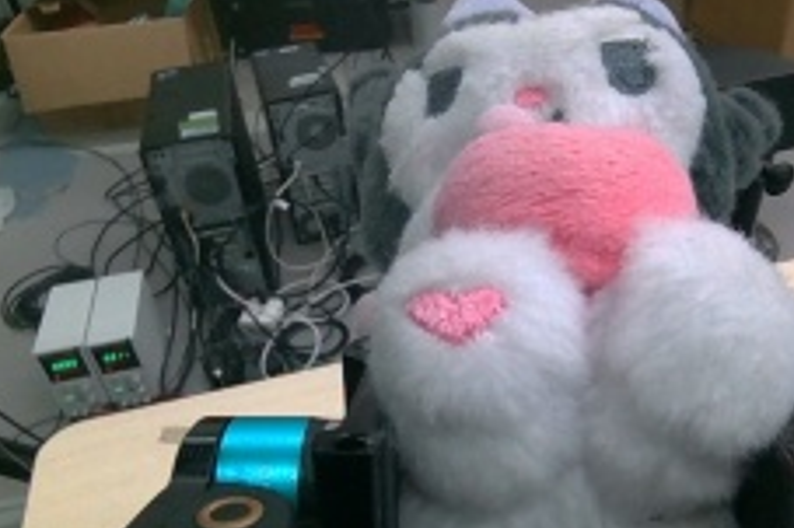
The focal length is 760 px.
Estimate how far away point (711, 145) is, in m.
0.106
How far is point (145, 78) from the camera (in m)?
2.097
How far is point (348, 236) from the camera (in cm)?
166.9
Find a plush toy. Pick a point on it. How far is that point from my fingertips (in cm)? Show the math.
Where the fingertips would meet: at (541, 403), depth ≈ 11.4 cm
Plush toy: at (585, 361), depth ≈ 7.7 cm
Ahead = object depth − fingertip depth = 7.7 − 11.4 = -3.7 cm
Right of the fingertips ≈ 0.2 cm
Down from the fingertips ≈ -0.7 cm
Straight-line distance = √(ahead² + right² + down²) = √((-3.7)² + 0.2² + (-0.7)²) = 3.8 cm
